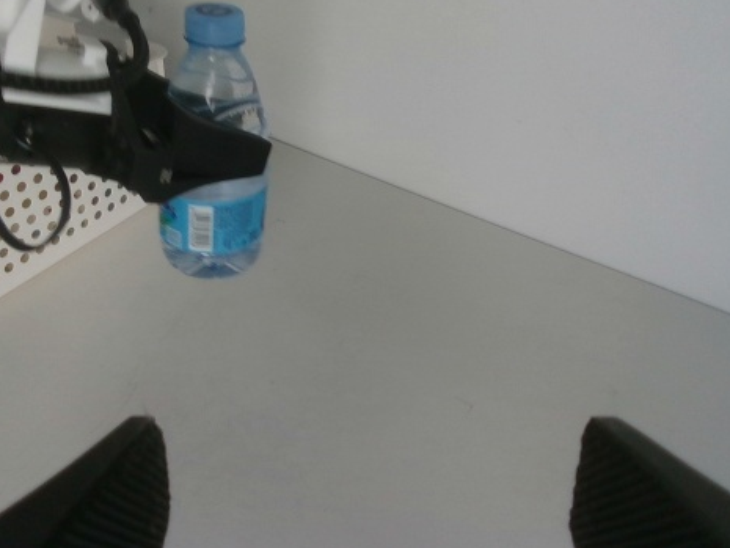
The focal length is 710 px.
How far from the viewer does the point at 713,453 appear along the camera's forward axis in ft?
1.627

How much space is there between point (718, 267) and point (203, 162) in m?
0.432

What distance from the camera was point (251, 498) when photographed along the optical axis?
1.476 ft

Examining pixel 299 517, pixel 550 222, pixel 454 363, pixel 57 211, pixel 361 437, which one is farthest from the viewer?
pixel 550 222

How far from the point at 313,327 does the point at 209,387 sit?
0.100 m

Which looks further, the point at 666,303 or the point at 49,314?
the point at 666,303

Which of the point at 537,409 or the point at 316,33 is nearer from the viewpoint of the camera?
the point at 537,409

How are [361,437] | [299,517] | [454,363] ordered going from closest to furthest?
1. [299,517]
2. [361,437]
3. [454,363]

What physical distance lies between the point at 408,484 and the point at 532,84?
0.333 meters

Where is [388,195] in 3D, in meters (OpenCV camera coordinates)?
(0.024, -0.081, 0.734)

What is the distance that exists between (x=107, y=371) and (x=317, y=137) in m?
0.351

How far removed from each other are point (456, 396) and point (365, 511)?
0.389 ft

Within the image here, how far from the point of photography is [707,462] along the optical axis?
1.607ft

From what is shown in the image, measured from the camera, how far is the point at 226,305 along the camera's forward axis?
593 millimetres

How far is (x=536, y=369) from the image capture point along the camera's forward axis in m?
0.549

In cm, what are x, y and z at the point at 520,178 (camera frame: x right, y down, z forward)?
(13.9, -8.6, 64.4)

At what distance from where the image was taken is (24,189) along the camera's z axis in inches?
21.90

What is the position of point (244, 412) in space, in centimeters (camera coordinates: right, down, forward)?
(-8.7, 9.9, 50.4)

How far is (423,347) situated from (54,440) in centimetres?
27.8

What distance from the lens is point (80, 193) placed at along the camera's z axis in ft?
2.019

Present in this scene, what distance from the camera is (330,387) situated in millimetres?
527

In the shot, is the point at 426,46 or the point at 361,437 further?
the point at 426,46

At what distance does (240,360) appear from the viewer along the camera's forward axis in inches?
21.37
